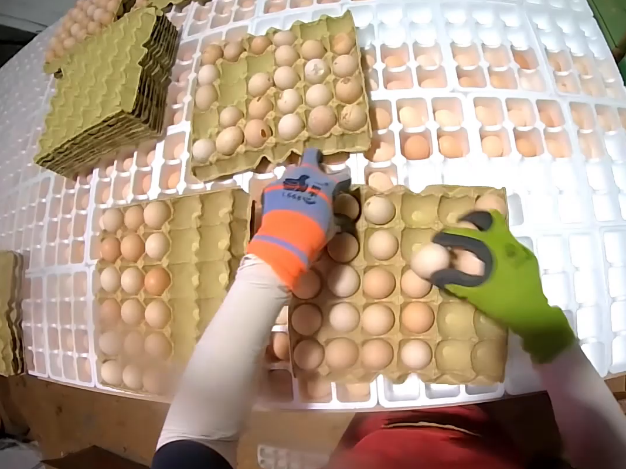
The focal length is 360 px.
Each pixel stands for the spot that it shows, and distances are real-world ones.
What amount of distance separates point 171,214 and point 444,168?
0.413 meters

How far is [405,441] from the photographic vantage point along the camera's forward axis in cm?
39.7

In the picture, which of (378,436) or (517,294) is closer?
(517,294)

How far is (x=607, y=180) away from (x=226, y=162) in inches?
24.56

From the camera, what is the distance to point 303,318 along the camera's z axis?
47.0 cm

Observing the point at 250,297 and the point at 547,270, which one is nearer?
the point at 250,297

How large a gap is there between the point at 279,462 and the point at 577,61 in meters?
1.596

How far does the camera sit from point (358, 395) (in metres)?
0.488

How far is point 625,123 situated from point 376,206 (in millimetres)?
527

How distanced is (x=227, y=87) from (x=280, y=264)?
1.277ft

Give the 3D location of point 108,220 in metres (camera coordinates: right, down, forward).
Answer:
(-0.334, -0.029, 0.517)

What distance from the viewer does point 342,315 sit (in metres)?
0.458

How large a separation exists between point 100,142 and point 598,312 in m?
0.902

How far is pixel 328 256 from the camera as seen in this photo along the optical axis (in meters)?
0.479

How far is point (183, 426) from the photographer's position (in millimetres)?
284

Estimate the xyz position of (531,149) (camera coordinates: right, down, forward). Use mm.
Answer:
(352, -149, 502)

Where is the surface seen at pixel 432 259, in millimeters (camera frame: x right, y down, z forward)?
(133, 27, 384)

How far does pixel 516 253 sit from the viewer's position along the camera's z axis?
1.038 ft

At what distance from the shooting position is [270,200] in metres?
0.381

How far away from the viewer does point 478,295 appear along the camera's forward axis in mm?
328
